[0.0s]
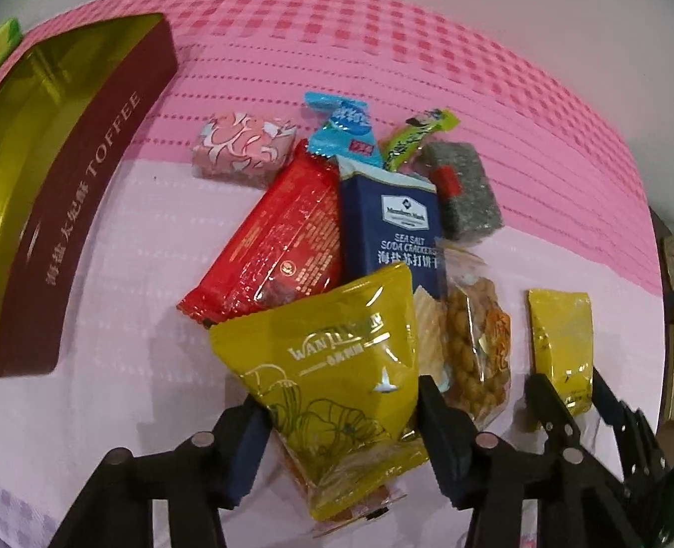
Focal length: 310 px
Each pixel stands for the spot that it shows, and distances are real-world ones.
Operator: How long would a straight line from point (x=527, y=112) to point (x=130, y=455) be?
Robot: Roughly 36.5 centimeters.
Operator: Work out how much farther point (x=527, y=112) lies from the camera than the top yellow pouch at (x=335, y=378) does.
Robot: About 13.3 centimeters further away.
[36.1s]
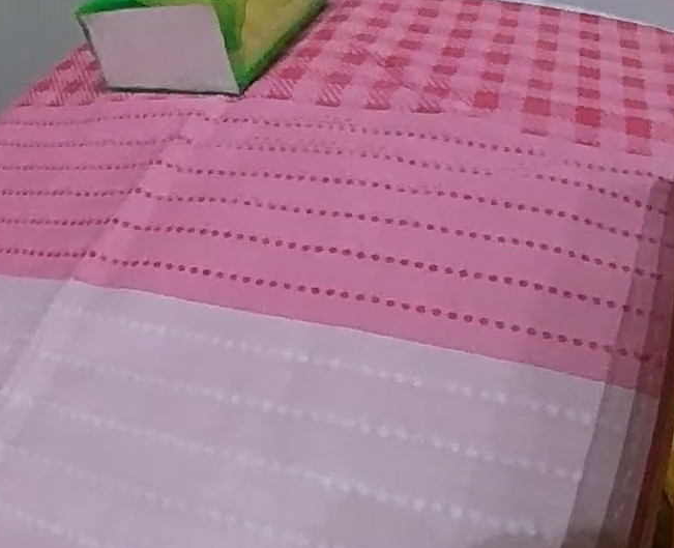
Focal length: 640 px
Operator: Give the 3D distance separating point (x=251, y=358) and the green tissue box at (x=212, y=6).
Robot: approx 18.5 centimeters
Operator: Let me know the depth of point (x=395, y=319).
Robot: That's 21.2 centimeters.
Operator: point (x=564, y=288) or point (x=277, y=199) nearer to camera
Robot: Going with point (x=564, y=288).
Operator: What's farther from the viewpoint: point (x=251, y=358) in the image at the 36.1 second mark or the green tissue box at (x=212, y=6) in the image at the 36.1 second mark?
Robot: The green tissue box at (x=212, y=6) in the image at the 36.1 second mark, I'd say.
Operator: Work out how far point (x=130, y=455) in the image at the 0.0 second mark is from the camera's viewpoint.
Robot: Estimated at 6.1 centimeters.
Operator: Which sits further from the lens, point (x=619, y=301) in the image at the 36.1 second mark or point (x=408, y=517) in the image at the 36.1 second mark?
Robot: Point (x=619, y=301) in the image at the 36.1 second mark, it's more distant.
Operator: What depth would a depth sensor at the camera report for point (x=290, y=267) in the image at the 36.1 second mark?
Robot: Maybe 23.4 centimeters.
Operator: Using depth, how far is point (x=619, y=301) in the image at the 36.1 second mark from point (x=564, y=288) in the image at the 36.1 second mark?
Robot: About 2.1 centimeters.
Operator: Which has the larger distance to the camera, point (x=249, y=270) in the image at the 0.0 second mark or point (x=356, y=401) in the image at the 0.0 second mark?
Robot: Farther: point (x=249, y=270) in the image at the 0.0 second mark
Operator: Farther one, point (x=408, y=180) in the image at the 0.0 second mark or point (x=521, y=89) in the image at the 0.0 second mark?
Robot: I think point (x=521, y=89) in the image at the 0.0 second mark.
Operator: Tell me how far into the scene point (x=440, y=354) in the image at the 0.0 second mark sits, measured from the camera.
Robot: Close to 13.1 centimeters.
